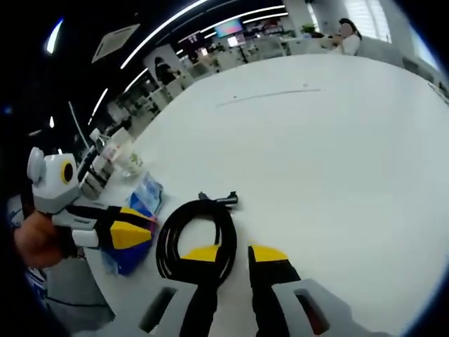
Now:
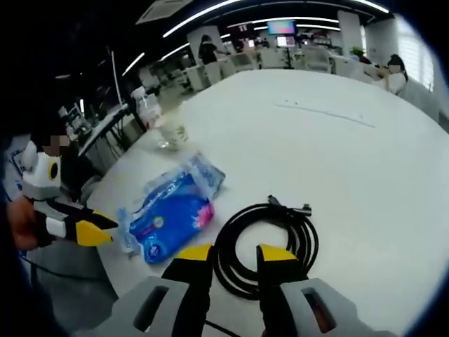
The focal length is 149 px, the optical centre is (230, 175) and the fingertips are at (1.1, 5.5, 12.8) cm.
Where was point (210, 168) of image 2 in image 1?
[153, 183]
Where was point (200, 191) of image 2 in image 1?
[144, 206]
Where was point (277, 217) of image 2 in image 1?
[207, 212]
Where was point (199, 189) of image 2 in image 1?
[144, 204]
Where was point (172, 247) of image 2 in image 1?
[134, 258]
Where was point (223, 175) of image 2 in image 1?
[161, 187]
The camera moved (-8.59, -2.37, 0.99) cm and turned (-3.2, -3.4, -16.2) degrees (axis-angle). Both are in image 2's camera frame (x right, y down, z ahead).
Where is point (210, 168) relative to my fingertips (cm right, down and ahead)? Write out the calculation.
In image 1: (153, 183)
Lens distortion: too large to triangulate
Depth: about 22.7 cm
Right of the camera = (x - centre x) * depth / focal length = (210 - 230) * 22.7 / 149 = -3.0 cm
Down from the camera = (y - centre y) * depth / focal length = (168 - 175) * 22.7 / 149 = -1.1 cm
From the fingertips = (right, down, depth) - fingertips = (-3.0, -1.1, 22.7) - (1.1, 5.5, 12.8) = (-4.1, -6.6, 9.9) cm
Would the fingertips close on that exact spot? no
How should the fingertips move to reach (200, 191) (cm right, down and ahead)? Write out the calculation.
In image 1: (144, 206)
Lens distortion: too large to triangulate
Depth: about 19.4 cm
Right of the camera: about -4.1 cm
Down from the camera: about 2.2 cm
From the fingertips = (right, down, depth) - fingertips = (-4.1, 2.2, 19.4) - (1.1, 5.5, 12.8) = (-5.2, -3.3, 6.6) cm
Would the fingertips close on that exact spot? no
